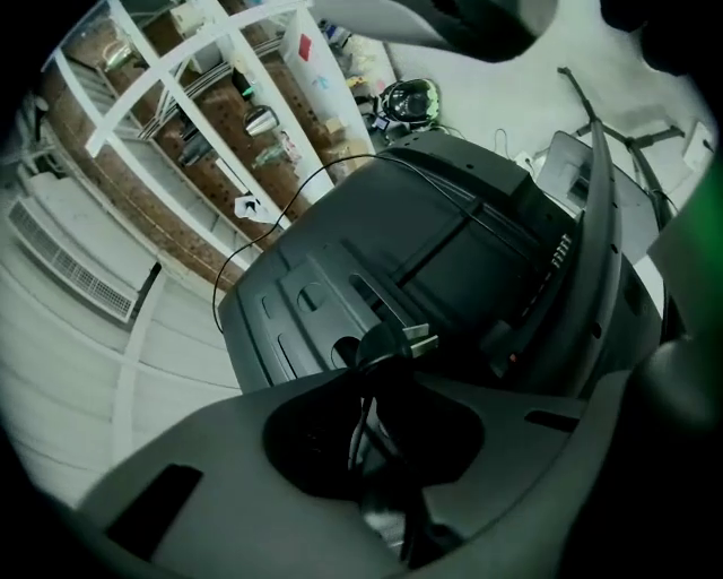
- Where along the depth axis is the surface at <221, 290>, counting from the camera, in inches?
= 63.4
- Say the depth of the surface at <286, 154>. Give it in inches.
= 44.4
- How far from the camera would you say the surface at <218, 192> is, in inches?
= 42.4
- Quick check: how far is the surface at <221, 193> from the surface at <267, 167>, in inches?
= 17.8
